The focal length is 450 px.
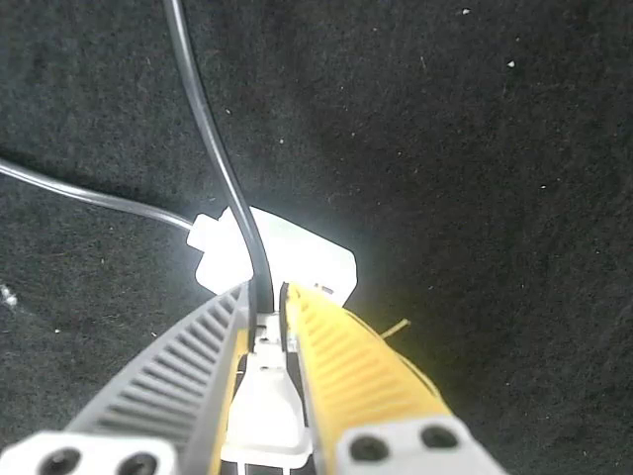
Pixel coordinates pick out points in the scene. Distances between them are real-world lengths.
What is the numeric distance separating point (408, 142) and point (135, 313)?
0.395 ft

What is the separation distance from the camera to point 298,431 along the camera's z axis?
130 mm

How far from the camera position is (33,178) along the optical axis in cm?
14.9

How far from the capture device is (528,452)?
0.222 m

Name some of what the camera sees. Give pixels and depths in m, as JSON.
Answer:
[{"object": "white plug", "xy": [264, 396], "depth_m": 0.130}]

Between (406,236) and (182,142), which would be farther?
(406,236)

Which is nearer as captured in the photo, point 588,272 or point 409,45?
point 409,45

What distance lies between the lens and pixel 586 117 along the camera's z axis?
0.154m

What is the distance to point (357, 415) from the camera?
3.27 inches

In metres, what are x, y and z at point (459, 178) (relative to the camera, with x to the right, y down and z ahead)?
(0.055, -0.019, 0.161)

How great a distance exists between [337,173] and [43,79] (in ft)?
0.317

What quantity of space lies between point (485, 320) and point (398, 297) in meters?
0.040

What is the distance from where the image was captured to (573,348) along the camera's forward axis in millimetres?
196

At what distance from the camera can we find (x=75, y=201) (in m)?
0.153

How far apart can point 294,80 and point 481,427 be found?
0.179m

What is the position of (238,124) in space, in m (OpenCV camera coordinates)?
(-0.021, -0.035, 0.147)

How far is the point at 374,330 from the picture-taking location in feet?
0.611

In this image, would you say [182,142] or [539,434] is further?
[539,434]
